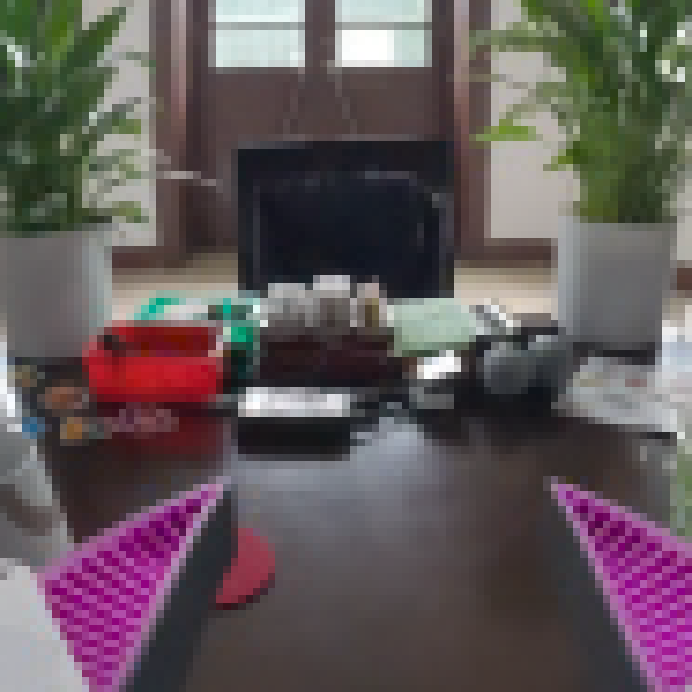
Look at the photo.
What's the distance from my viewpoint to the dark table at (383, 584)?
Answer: 0.42 metres
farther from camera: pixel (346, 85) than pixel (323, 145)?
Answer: yes
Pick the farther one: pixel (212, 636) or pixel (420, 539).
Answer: pixel (420, 539)
